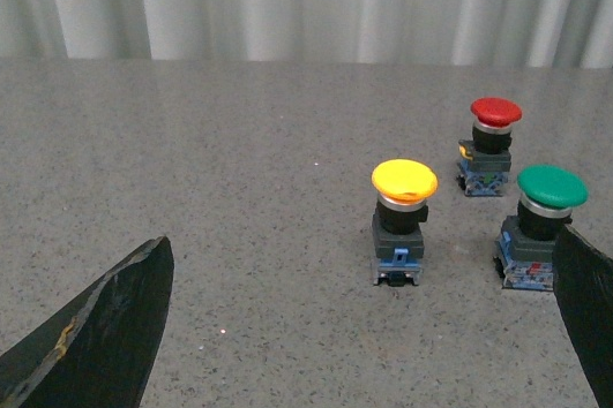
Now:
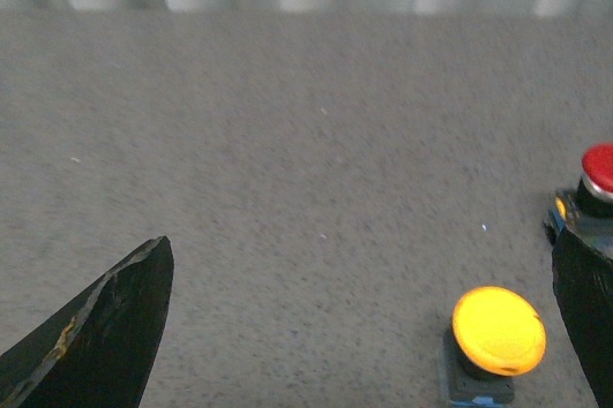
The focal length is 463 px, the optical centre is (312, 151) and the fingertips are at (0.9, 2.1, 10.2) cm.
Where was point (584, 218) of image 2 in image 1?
[480, 155]
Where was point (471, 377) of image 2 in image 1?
[389, 232]
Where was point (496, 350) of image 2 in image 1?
[402, 185]
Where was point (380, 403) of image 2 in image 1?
[323, 281]
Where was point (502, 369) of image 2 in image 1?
[406, 194]
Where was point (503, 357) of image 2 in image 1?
[407, 188]
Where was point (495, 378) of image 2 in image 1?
[407, 224]
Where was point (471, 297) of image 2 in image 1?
[385, 163]
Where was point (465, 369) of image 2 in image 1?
[385, 224]
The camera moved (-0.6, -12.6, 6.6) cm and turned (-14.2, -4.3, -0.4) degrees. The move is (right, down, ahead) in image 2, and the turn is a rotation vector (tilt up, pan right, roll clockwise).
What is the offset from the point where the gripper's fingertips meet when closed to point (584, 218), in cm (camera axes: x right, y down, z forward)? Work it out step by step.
Match in image 1: (480, 155)
Lens distortion: small
Without the rotation = (480, 155) rotated by (14.2, 4.3, 0.4) degrees = (527, 38)
Shift in y = 38 - 218 = -180 px
Pixels from centre = 38 - 151 = -113 px
Depth = (focal length · move down - pixels from centre · move ahead) / shift = (463 · (-12.6) - (-113) · 6.6) / (-180) = (-5833.8 - (-745.8)) / (-180) = -5088 / (-180) = 28.3 cm
Right of the camera ≈ 16.9 cm
Down from the camera ≈ 4.2 cm
Offset = (right, down, depth) - fingertips = (16.9, 4.2, 28.3) - (0.9, 2.1, 10.2) = (16.0, 2.1, 18.1) cm
Is that point where the fingertips would close? no
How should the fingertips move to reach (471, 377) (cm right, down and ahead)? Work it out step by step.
Match in image 1: (389, 232)
Lens distortion: small
Without the rotation = (389, 232) rotated by (14.2, 4.3, 0.4) degrees = (424, 117)
Shift in y = 117 - 377 = -260 px
Pixels from centre = 117 - 151 = -34 px
Depth = (focal length · move down - pixels from centre · move ahead) / shift = (463 · (-12.6) - (-34) · 6.6) / (-260) = (-5833.8 - (-224.4)) / (-260) = -5609.4 / (-260) = 21.6 cm
Right of the camera ≈ 7.5 cm
Down from the camera ≈ 10.7 cm
Offset = (right, down, depth) - fingertips = (7.5, 10.7, 21.6) - (0.9, 2.1, 10.2) = (6.6, 8.6, 11.4) cm
Is that point where the fingertips would close? no
